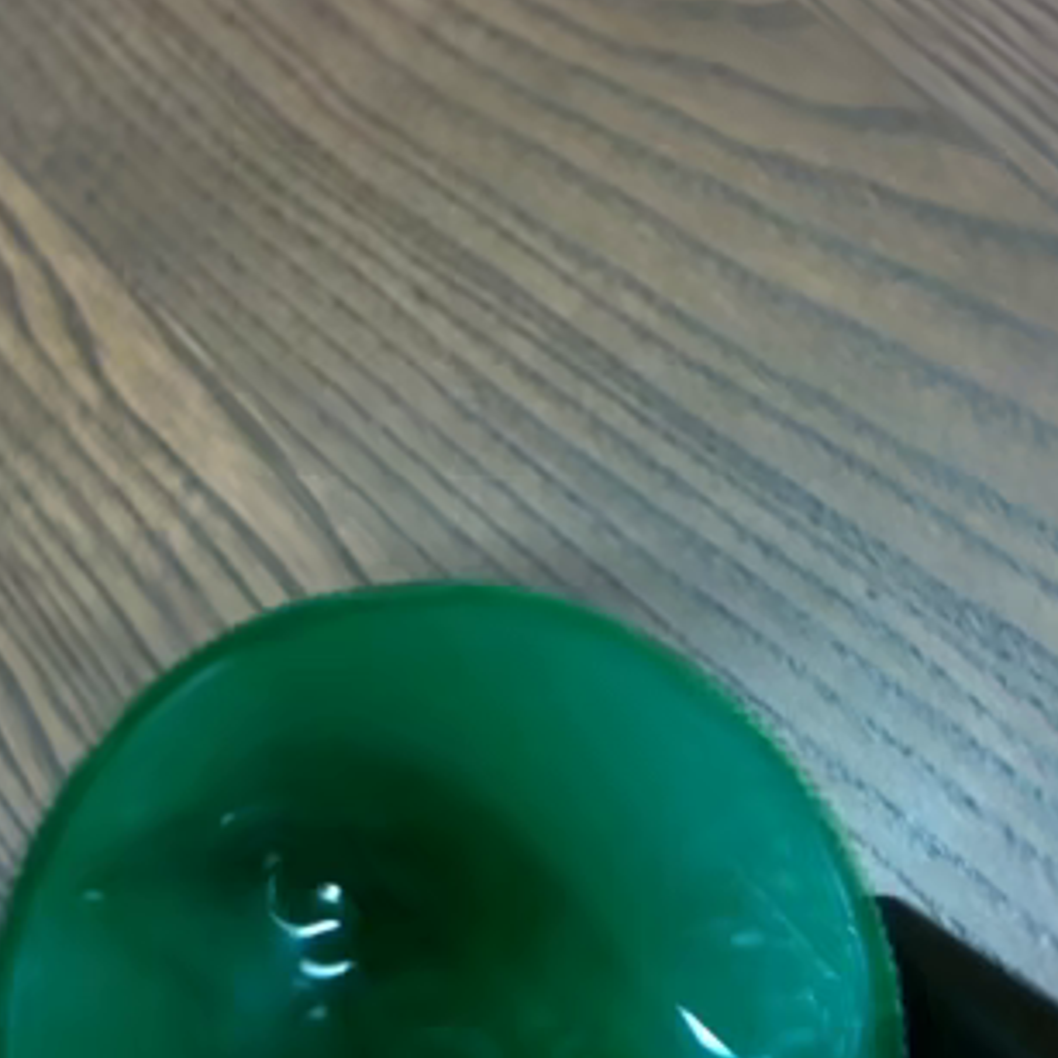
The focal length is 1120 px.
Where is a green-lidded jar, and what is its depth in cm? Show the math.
Pixel: (442, 911)
Edge pixels: (22, 875), (856, 875)
Size in pixels = 856 - 22 = 834 px
True size ≈ 5.9 cm
Depth = focal length × true size / size in pixels = 1120 × 5.9 / 834 = 7.9 cm
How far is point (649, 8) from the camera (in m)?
0.195
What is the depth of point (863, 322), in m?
0.179
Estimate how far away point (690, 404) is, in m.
0.177
